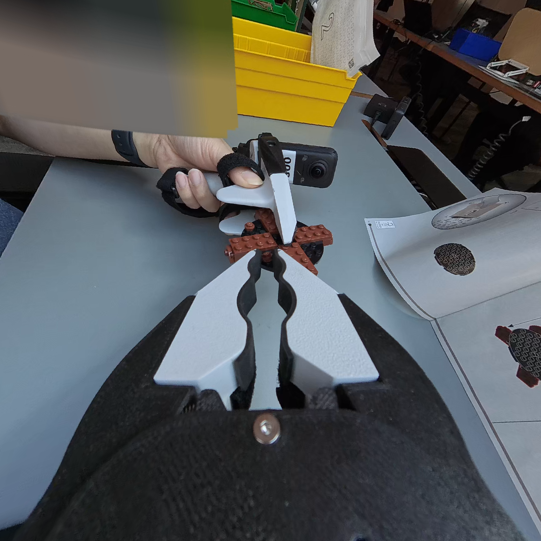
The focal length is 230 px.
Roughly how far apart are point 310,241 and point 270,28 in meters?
0.61

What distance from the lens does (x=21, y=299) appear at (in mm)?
197

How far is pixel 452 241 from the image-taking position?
250 mm

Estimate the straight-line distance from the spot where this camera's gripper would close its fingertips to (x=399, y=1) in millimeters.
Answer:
6935

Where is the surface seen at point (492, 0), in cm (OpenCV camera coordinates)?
(386.1, -468.8, 394.4)

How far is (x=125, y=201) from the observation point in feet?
0.92

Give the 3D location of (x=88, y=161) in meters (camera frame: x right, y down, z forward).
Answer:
(-0.246, -0.149, 0.308)

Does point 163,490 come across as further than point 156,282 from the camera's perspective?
No

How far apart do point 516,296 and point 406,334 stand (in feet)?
0.33

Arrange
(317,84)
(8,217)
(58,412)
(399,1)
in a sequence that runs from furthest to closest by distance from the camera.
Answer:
(399,1), (317,84), (8,217), (58,412)

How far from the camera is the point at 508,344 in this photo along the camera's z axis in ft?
0.69

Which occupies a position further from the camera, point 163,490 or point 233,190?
point 233,190

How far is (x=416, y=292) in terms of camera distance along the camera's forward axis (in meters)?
0.26

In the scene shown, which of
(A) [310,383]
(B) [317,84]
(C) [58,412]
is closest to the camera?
(A) [310,383]

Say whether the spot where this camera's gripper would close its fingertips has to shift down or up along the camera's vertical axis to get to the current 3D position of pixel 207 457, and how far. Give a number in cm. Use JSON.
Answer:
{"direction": "down", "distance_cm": 5.1}

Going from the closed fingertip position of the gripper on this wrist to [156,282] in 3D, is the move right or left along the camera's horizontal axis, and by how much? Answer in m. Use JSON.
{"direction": "left", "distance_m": 0.114}

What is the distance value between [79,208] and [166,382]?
294 mm

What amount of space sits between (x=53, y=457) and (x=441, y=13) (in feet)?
27.09

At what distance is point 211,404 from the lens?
5.8 cm

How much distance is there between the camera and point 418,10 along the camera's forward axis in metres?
1.69

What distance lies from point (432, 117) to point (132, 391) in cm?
277.4

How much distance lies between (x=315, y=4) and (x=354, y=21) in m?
0.67

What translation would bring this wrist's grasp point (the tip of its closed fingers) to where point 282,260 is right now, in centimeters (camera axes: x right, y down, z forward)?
(0.8, 0.8, -3.4)

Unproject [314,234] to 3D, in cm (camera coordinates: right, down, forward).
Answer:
(3.4, -2.7, 17.5)

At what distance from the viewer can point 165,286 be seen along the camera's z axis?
9.04 inches

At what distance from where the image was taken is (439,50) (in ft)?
5.14
